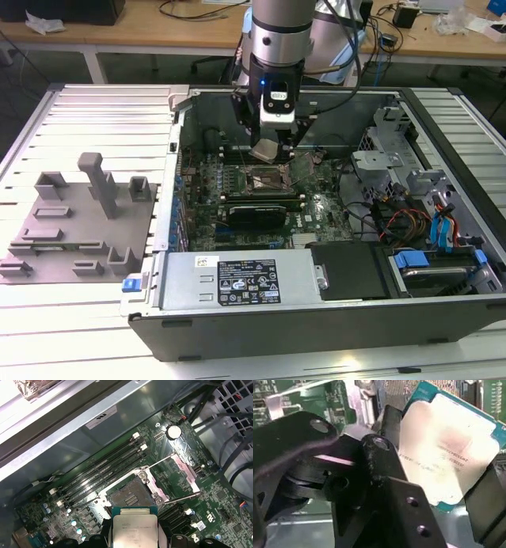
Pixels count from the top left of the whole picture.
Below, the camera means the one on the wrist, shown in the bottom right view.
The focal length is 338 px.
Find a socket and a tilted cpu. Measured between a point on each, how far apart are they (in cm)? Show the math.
Socket: at (404, 383), depth ~ 22.4 cm
Tilted cpu: at (446, 454), depth ~ 14.4 cm
Gap across the image ~ 5.5 cm
Depth gap = 22.4 - 14.4 = 8.0 cm
Distance = sqrt(gap across the image**2 + depth gap**2) = sqrt(5.5**2 + 8.0**2) = 9.7 cm
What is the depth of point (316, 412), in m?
0.240
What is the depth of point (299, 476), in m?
0.102
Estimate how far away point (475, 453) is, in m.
0.144
